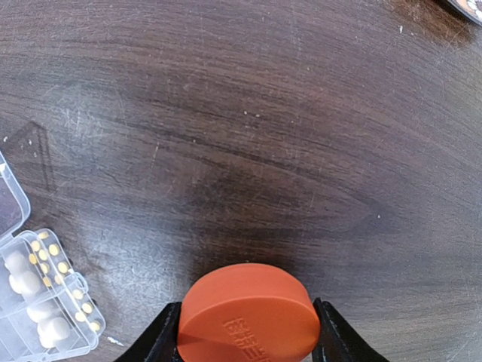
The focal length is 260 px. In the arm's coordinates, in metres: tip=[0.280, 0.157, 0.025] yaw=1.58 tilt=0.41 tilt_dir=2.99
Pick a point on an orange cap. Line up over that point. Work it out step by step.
Orange cap: pixel (246, 312)
Where the gripper would land: (248, 316)
Error right in the image: about -0.002 m
Error up in the image: about 0.015 m
Image right, in the arm's axes = (cos(yaw), sin(yaw)) = (cos(1.58), sin(1.58)) = (-0.009, 1.000)
Image up, in the arm's axes = (-sin(yaw), cos(yaw)) = (-1.000, -0.009)
Move = error right * image right + error up * image up = -0.002 * (-0.009, 1.000) + 0.015 * (-1.000, -0.009) = (-0.015, -0.002) m
Goal = tip + move = (0.280, 0.157) + (-0.015, -0.002) = (0.265, 0.155) m
Length of the move = sqrt((-0.015)^2 + (-0.002)^2) = 0.015 m
Already lined up (within 0.02 m)? 0.015 < 0.02, so yes
